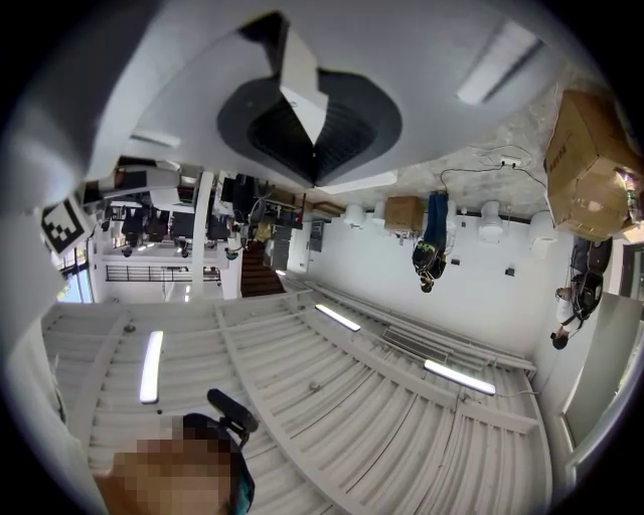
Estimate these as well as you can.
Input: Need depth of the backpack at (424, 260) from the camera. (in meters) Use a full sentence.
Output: The estimated depth of the backpack at (424, 260) from the camera is 1.78 metres.
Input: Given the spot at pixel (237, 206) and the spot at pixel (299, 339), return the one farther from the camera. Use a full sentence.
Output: As for the spot at pixel (237, 206) and the spot at pixel (299, 339), the farther away is the spot at pixel (299, 339).
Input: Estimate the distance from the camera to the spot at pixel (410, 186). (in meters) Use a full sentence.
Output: The spot at pixel (410, 186) appears at a camera distance of 1.98 metres.
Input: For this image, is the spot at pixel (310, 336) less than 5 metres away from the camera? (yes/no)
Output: yes
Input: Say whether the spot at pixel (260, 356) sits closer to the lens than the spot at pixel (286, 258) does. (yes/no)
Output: yes
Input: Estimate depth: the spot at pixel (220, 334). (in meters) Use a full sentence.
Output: The scene depth at the spot at pixel (220, 334) is 2.17 metres.
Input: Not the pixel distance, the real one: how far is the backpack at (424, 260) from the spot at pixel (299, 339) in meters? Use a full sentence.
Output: distance from the backpack at (424, 260) to the spot at pixel (299, 339) is roughly 2.39 metres
